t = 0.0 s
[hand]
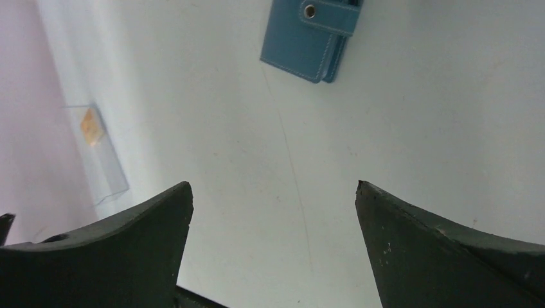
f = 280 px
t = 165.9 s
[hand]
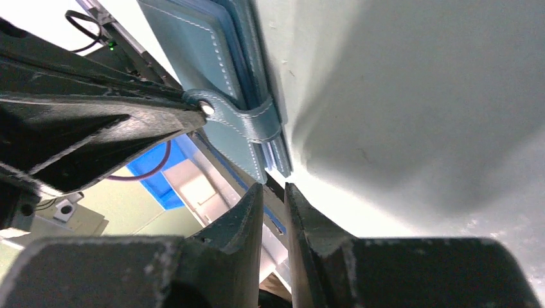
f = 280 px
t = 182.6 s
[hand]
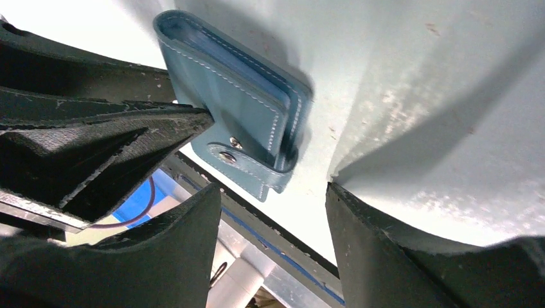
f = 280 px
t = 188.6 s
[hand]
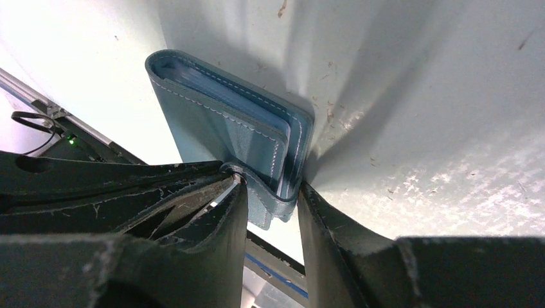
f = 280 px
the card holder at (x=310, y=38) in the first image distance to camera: 22.7 cm
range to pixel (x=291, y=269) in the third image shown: 33.6 cm
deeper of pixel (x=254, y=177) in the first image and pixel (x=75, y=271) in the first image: pixel (x=254, y=177) in the first image
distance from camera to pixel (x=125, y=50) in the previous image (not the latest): 20.5 cm
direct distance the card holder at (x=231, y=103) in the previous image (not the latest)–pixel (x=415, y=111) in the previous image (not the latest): 7.4 cm
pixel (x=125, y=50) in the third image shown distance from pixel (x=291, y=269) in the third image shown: 28.5 cm
